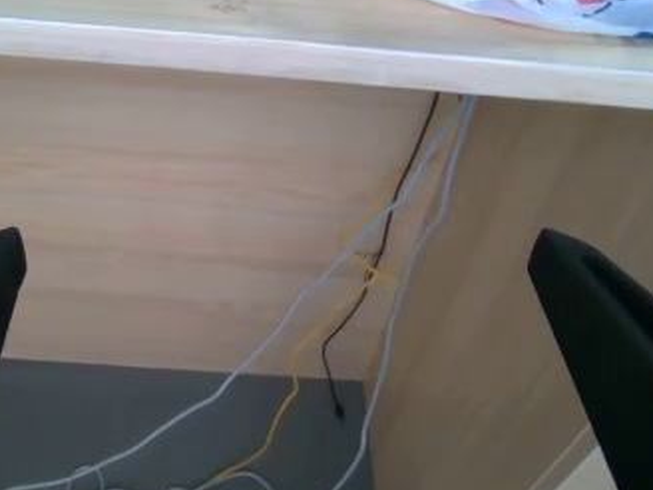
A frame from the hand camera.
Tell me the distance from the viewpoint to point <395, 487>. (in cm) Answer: 108
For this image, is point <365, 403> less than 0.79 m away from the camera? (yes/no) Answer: no
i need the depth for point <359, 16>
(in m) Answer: 0.34
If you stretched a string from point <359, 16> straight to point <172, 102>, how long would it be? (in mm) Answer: 596
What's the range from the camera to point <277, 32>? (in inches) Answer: 12
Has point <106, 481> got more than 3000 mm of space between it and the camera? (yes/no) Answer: no
